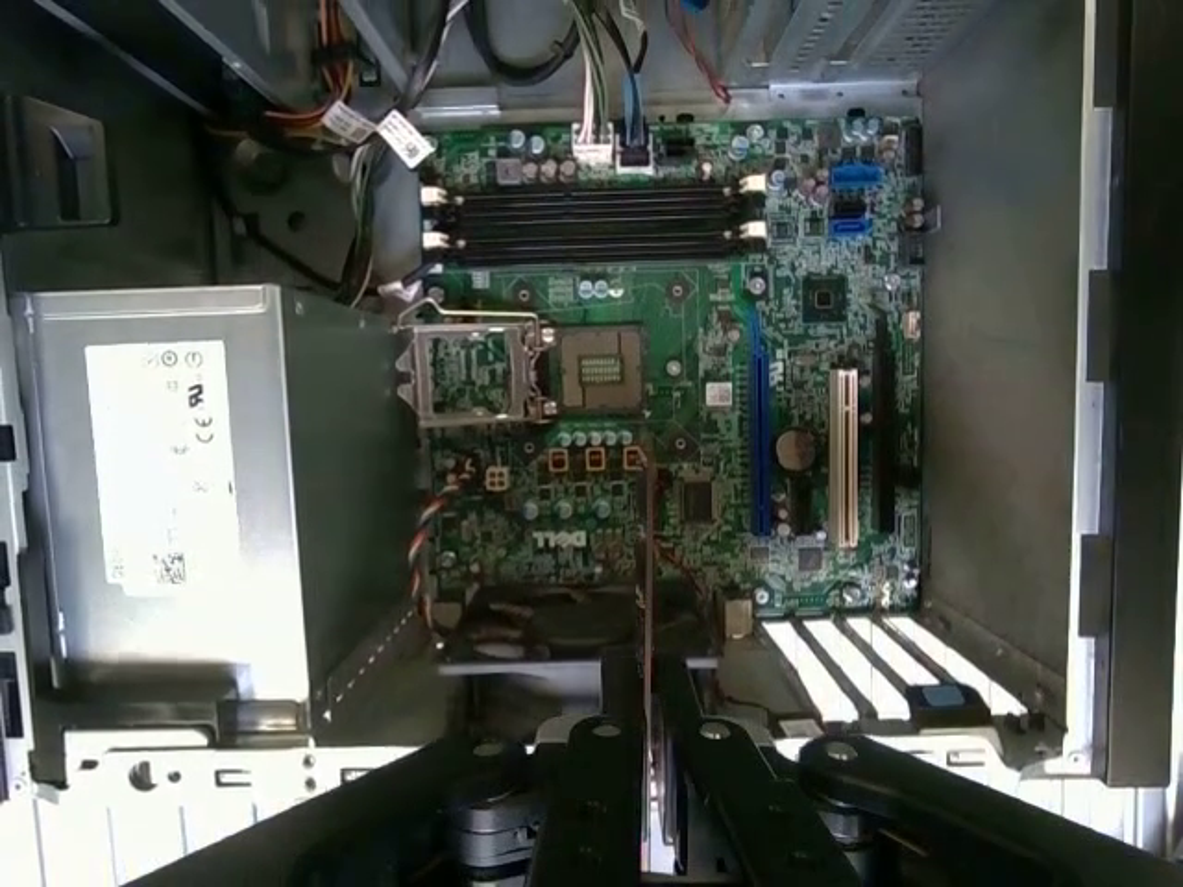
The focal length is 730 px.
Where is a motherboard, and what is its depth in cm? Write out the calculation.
Location: (705, 294)
Endpoints: (415, 360), (920, 368)
Size in the image = √((920 − 415)² + (368 − 360)²) = 505 px
Actual size ≈ 24.4 cm
Distance = focal length × actual size / size in the image = 730 × 24.4 / 505 = 35.3 cm
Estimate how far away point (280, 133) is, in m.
0.317
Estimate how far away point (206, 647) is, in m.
0.227
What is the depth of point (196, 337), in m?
0.219
